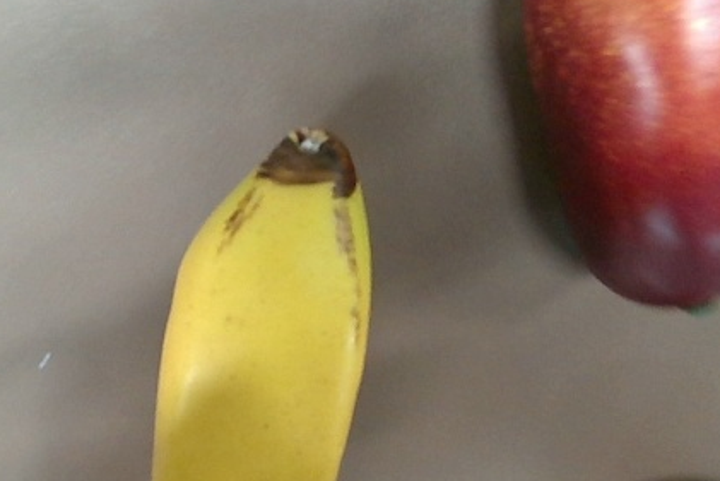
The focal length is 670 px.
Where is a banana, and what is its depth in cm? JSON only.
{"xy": [267, 326], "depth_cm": 10.5}
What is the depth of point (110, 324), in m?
0.21
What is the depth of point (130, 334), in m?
0.21
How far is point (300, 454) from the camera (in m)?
0.11
